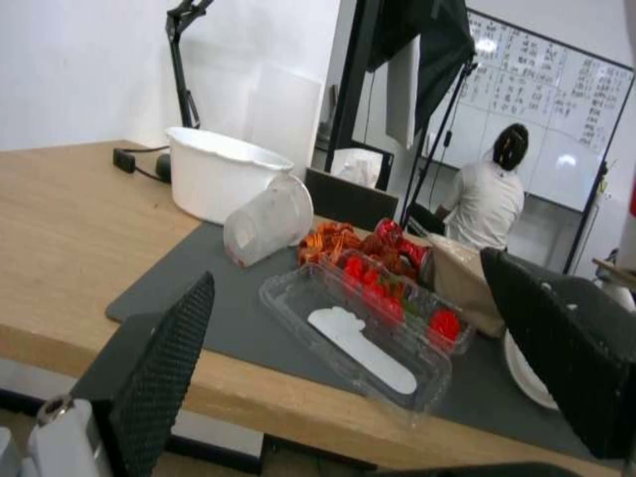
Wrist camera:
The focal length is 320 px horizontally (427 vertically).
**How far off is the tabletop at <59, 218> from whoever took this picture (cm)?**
37.3 cm

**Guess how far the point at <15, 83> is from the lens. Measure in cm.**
78.5 cm

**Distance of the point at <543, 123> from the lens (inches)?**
98.8 in

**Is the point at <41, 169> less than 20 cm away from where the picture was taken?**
No

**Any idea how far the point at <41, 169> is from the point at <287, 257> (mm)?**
395 mm

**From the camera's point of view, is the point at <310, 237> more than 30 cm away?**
Yes

